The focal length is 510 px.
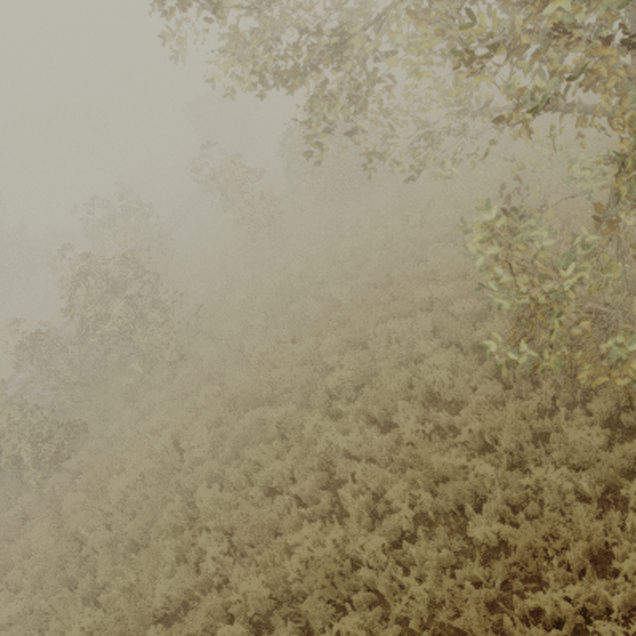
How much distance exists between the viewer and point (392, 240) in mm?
15268

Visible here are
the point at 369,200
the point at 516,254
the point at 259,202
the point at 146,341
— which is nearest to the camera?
the point at 516,254

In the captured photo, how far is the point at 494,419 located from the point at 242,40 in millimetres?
6895

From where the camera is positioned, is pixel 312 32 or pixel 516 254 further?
pixel 312 32

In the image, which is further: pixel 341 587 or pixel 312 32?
pixel 312 32

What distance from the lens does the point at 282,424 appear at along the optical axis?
10268 mm

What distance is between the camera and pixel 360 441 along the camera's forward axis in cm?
904

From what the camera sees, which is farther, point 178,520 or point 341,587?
point 178,520

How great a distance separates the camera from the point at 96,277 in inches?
615

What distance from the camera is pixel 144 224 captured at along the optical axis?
2162 cm

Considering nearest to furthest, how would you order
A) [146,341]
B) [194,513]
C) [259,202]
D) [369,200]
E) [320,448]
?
[320,448]
[194,513]
[146,341]
[369,200]
[259,202]

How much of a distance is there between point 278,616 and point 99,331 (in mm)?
9775

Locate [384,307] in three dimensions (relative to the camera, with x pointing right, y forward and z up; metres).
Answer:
(1.64, 12.22, 0.25)

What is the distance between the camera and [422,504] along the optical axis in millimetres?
7293

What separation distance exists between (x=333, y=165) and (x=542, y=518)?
16.3 meters

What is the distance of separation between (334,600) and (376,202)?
1401cm

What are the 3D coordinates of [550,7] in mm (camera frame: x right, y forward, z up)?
(1980, 4195, 2635)

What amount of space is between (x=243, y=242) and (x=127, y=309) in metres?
8.10

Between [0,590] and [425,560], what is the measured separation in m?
9.26

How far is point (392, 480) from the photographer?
8052 millimetres

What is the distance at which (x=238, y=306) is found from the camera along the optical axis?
16762mm
